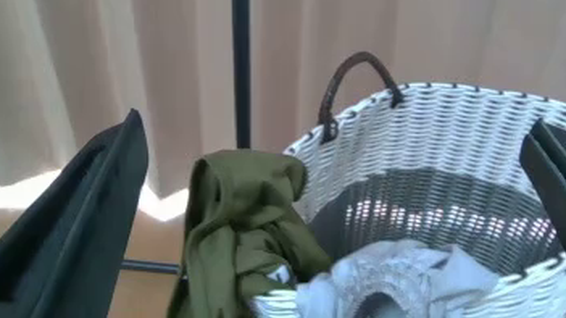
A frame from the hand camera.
<question>Can you tell how far the spot at pixel (423, 228) is from the camera?
A) 428mm
B) 818mm
C) 1564mm</question>
<answer>B) 818mm</answer>
<question>What's the length of the vector from the spot at pixel (423, 228) to the spot at pixel (23, 128)?
A) 852mm
B) 1596mm</question>
<answer>A) 852mm</answer>
<question>What's the as-the-crow-flies distance from the spot at pixel (357, 217) to the spot at pixel (160, 154)?
A) 513mm
B) 794mm
C) 215mm
D) 332mm</question>
<answer>A) 513mm</answer>
<question>in the picture how much farther away the spot at pixel (160, 154) is than the spot at pixel (342, 163)
A) 312mm
B) 439mm</question>
<answer>B) 439mm</answer>
<question>Find the distance between the spot at pixel (357, 217) and the camera.
A) 759mm
B) 1440mm</question>
<answer>A) 759mm</answer>
<question>quick check: the spot at pixel (23, 128) or the spot at pixel (224, 239) closer to cam?
A) the spot at pixel (224, 239)
B) the spot at pixel (23, 128)</question>
<answer>A) the spot at pixel (224, 239)</answer>
<question>Need depth of the spot at pixel (474, 141) from the camera.
A) 1198mm
B) 758mm
C) 1894mm
D) 2994mm</question>
<answer>B) 758mm</answer>
